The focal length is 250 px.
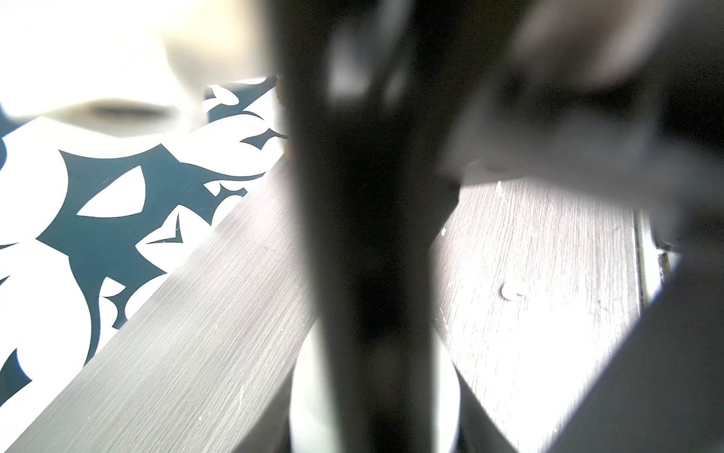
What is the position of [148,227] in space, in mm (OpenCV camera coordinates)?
(-454, 21, 513)

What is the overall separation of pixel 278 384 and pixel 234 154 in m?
0.523

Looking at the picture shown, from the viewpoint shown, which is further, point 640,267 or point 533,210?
point 533,210

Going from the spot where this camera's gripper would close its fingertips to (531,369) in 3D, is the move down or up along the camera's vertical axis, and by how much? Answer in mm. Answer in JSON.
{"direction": "down", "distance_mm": 90}

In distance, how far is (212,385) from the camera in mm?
342

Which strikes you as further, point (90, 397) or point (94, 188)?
point (94, 188)

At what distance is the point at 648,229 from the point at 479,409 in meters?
0.371

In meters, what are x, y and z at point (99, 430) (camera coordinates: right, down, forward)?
(-0.379, 0.278, 0.353)

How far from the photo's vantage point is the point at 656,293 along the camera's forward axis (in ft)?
0.830

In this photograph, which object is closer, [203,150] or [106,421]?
[106,421]

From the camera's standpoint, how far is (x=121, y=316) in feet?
1.631

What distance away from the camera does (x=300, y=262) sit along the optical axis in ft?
1.413

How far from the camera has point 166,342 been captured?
415 millimetres

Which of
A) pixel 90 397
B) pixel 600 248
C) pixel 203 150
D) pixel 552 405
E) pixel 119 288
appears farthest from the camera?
pixel 203 150

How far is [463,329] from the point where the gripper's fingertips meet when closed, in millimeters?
233

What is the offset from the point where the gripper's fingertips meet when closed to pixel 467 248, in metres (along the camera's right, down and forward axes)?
(0.133, -0.009, 0.257)

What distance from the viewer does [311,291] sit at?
38.5 centimetres

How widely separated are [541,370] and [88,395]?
0.639m

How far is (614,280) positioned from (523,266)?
86mm

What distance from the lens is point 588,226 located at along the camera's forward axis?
1.040 ft

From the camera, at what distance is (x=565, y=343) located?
253 mm

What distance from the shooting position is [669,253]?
27.1 cm

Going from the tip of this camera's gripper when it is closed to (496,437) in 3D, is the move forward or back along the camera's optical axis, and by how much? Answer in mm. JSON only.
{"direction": "back", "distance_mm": 38}

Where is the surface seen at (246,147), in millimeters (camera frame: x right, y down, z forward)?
(-328, -168, 660)

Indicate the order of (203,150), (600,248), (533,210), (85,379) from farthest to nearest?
1. (203,150)
2. (85,379)
3. (533,210)
4. (600,248)

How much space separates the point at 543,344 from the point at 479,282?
0.085 meters

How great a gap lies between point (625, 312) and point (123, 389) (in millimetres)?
663
